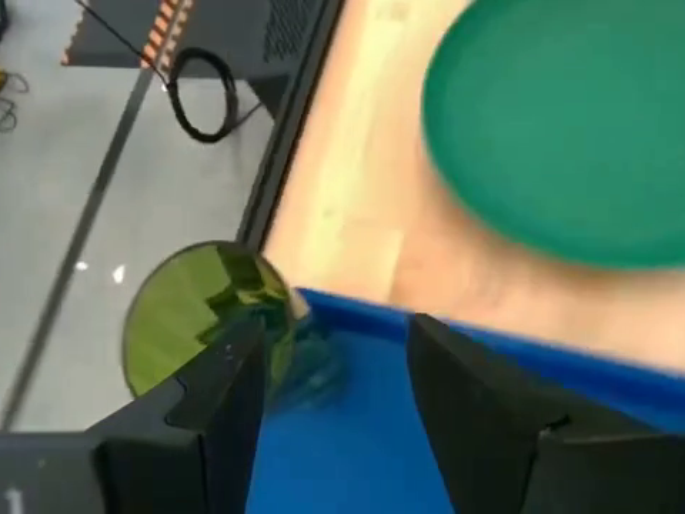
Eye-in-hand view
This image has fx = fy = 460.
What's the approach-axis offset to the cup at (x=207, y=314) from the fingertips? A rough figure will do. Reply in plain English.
Ignoring sideways offset, the cup at (x=207, y=314) is ahead of the fingertips along the gripper's axis by 10 cm.
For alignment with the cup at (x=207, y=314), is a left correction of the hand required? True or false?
true
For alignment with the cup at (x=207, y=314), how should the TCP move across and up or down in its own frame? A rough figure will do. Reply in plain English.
The sideways and vertical offset from the gripper's axis to the cup at (x=207, y=314) is 5 cm to the left and 4 cm down.
